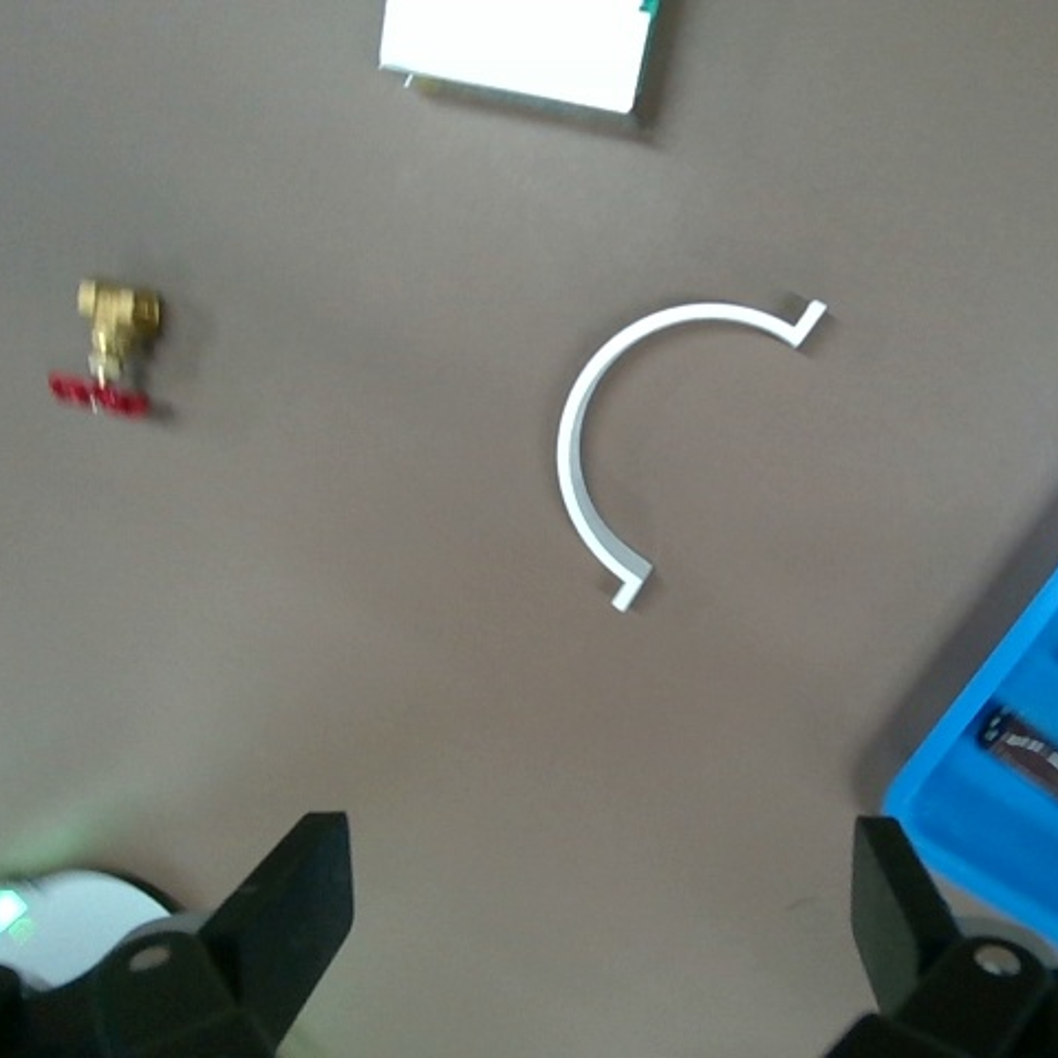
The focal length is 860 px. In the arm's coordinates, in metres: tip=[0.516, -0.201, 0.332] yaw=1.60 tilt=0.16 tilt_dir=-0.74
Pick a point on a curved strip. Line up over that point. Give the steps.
Curved strip: at (620, 560)
Where the gripper would land: (704, 525)
Gap right in the image ≈ -0.047 m
Gap up in the image ≈ -0.017 m
Image right, in the arm's axes = (cos(yaw), sin(yaw)) = (cos(1.60), sin(1.60)) = (-0.029, 1.000)
Image up, in the arm's axes = (-sin(yaw), cos(yaw)) = (-1.000, -0.029)
Move = gap right × image right + gap up × image up = -0.047 × (-0.029, 1.000) + (-0.017) × (-1.000, -0.029) = (0.018, -0.047) m
Goal = tip + move = (0.516, -0.201) + (0.018, -0.047) = (0.534, -0.248) m
Length of the move = √(0.018² + (-0.047)²) = 0.050 m
Already lined up (within 0.02 m)? 0.050 ≥ 0.02, so no
